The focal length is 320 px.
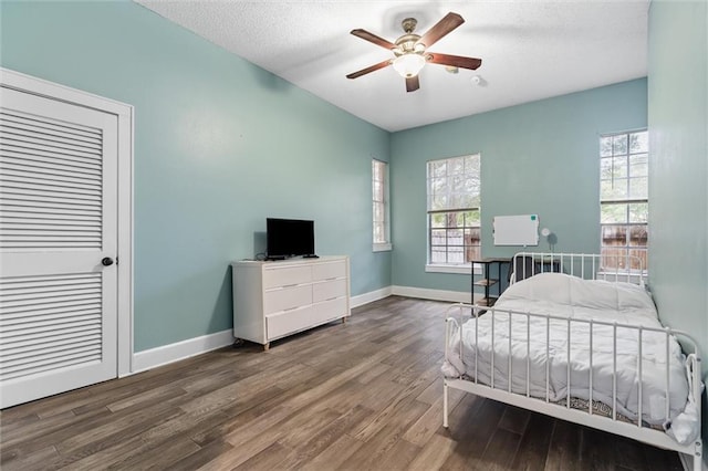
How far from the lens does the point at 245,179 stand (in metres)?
3.46

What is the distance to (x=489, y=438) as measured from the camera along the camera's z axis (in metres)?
1.76

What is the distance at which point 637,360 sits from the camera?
5.02 feet

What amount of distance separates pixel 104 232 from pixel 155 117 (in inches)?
41.4

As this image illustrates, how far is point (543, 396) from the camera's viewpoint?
65.7 inches

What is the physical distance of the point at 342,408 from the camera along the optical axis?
208 cm

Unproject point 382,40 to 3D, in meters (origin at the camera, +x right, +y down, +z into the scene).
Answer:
(0.22, -1.54, 2.53)

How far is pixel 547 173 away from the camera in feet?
14.7

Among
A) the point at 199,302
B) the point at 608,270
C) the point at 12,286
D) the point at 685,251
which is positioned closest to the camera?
the point at 685,251

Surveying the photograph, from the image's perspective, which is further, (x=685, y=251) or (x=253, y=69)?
(x=253, y=69)

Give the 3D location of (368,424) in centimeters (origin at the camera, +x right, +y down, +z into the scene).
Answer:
(9, 112, 190)

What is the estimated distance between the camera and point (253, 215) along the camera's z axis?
11.7 feet

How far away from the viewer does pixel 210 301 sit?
3.14 m

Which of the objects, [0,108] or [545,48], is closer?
[0,108]

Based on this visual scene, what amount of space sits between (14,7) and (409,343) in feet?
13.0

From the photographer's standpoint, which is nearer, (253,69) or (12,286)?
(12,286)

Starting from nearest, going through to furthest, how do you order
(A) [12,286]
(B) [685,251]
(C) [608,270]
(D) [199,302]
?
(B) [685,251] → (A) [12,286] → (D) [199,302] → (C) [608,270]

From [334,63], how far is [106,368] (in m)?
3.52

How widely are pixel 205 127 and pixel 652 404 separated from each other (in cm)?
369

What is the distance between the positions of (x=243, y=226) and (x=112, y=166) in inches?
49.5

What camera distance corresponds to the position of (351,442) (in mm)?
1729

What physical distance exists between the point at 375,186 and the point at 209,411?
14.5 ft

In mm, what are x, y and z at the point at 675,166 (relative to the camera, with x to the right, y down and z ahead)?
(1899, -409, 1898)
